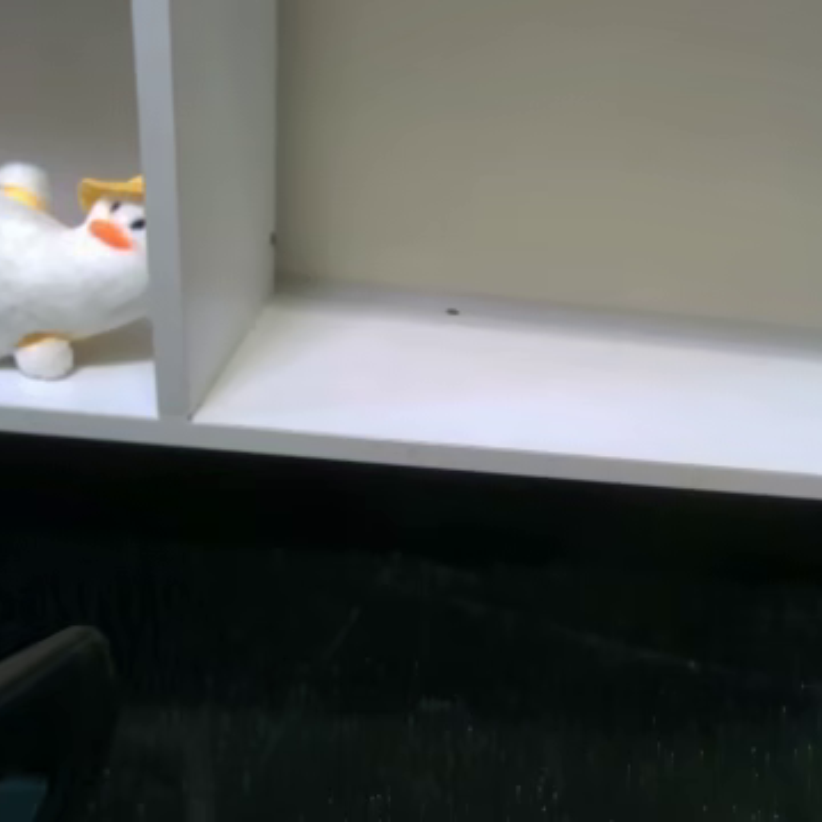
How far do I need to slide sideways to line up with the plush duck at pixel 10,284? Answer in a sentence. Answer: The side-to-side move that centers the gripper on the plush duck at pixel 10,284 is 0.185 metres left.
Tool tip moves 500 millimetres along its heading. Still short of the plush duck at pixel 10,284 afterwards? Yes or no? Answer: No
